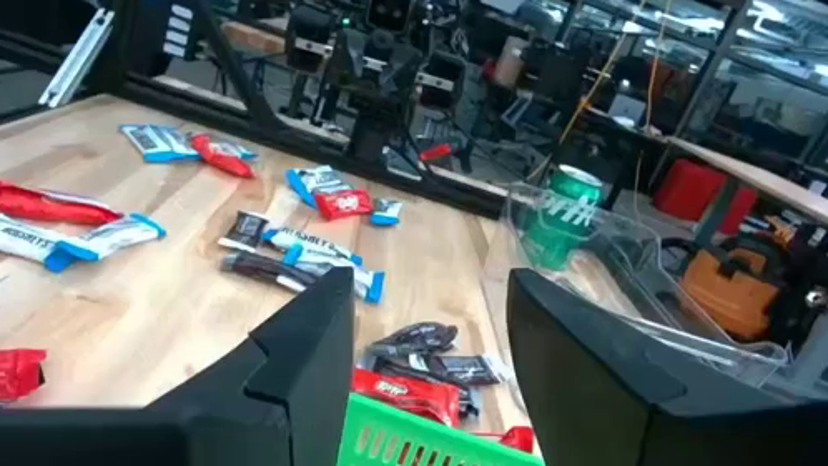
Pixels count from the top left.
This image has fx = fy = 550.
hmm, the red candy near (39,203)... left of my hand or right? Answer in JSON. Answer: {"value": "left"}
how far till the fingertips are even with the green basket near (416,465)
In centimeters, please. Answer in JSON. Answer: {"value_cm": 10.8}
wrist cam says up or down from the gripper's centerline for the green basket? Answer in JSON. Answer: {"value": "down"}
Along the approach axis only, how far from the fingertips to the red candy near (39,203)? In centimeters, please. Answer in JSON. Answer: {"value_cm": 28.3}
